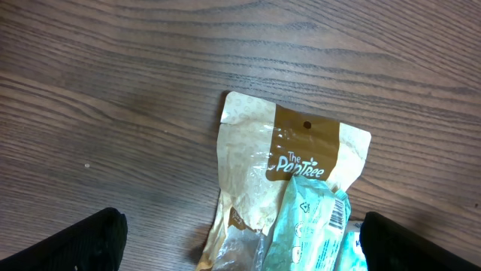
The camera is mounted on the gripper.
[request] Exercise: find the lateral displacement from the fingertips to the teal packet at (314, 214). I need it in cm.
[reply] Right by 6.1 cm.
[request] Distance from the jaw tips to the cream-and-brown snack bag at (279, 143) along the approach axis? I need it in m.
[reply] Roughly 0.107 m.
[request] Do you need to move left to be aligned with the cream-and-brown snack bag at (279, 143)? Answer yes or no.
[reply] No.
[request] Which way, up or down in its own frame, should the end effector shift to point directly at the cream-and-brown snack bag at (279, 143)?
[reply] Down.
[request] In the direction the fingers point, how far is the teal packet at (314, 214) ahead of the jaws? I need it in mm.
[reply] Roughly 82 mm.
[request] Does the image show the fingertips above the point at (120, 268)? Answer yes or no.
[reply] Yes.
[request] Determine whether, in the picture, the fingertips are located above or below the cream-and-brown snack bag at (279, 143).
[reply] Below.
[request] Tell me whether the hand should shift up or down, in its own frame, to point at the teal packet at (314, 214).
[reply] Down.
